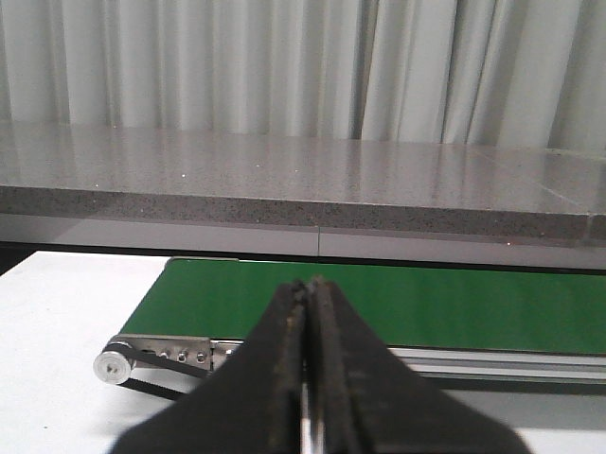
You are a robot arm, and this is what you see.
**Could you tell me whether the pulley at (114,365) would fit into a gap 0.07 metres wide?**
yes

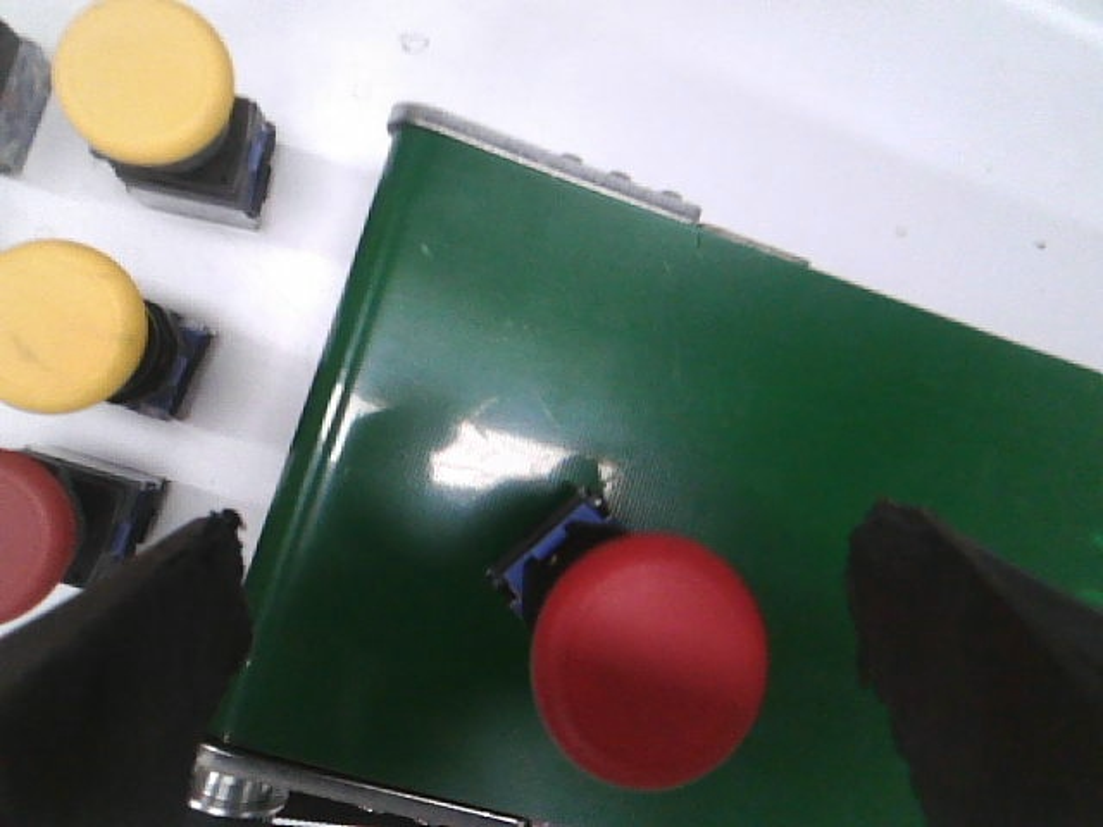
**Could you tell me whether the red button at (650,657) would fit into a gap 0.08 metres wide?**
yes

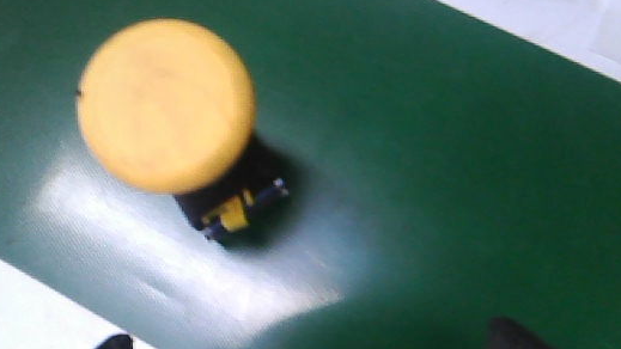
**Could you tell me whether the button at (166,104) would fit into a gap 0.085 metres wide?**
yes

